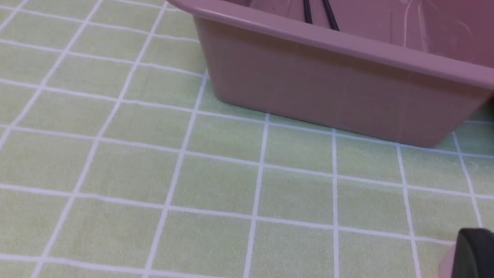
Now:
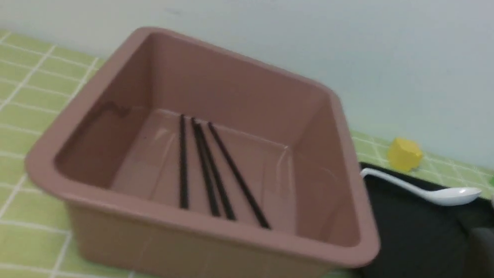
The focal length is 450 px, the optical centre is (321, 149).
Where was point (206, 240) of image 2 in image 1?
[343, 69]
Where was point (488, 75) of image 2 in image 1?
out of view
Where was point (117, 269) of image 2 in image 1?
[253, 110]
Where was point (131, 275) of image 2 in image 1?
[267, 117]
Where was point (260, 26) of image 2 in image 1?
out of view
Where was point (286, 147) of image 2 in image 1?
out of view
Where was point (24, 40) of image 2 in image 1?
out of view
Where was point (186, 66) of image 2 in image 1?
out of view
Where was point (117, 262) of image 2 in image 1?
[253, 102]
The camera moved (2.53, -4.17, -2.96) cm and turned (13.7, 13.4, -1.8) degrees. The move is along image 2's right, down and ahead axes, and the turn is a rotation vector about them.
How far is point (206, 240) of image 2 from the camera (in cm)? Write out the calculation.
Same point in image 1: (343, 69)
Lens distortion: small
With the camera's turn undone = (343, 69) rotated by (-13.7, -13.4, 1.8) degrees = (238, 177)
Shift in y = 177 - 240 = -63 px
Pixels from centre = 177 - 149 = 28 px
Depth = (focal length * move down - pixels from centre * move ahead) / shift = (450 * (-4.17) - 28 * (-2.96)) / (-63) = (-1876.5 - (-82.88)) / (-63) = -1793.62 / (-63) = 28.5 cm
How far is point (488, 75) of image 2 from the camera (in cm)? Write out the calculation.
Same point in image 1: out of view, so can't triangulate
Depth by eye ≈ 67.0 cm
